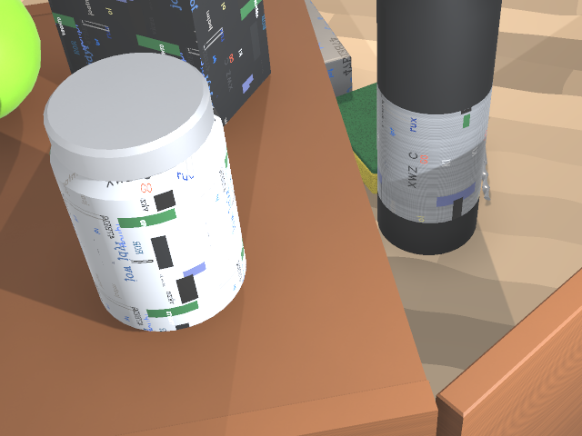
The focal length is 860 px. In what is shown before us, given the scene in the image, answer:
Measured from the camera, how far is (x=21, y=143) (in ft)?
1.524

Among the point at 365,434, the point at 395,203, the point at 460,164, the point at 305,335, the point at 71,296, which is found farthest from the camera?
the point at 395,203

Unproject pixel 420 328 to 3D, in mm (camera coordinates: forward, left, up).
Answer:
(684, -104, -88)

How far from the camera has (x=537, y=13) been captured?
982mm

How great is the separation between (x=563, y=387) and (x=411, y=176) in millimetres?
297

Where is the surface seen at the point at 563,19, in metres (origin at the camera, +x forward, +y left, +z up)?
(0.969, -0.309, 0.225)

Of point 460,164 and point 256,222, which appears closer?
point 256,222

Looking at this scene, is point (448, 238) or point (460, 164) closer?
point (460, 164)

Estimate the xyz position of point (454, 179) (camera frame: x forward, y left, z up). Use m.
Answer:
(0.676, -0.129, 0.031)

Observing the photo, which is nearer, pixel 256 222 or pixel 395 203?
pixel 256 222

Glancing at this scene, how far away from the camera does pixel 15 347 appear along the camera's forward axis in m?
0.367

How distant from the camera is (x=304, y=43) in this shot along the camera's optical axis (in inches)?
20.09

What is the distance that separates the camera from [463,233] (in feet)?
2.399

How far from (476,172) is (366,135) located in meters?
0.145

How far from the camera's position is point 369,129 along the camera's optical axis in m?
0.811

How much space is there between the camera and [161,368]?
354mm

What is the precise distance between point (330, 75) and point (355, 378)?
545 mm

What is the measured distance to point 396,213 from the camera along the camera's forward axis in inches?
28.25

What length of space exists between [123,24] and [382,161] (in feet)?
1.033

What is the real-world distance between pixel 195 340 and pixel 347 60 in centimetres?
53.1

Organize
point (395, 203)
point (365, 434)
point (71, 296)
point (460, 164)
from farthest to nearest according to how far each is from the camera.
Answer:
point (395, 203), point (460, 164), point (71, 296), point (365, 434)

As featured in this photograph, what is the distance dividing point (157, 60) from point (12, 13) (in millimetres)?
156

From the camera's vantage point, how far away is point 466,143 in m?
0.654
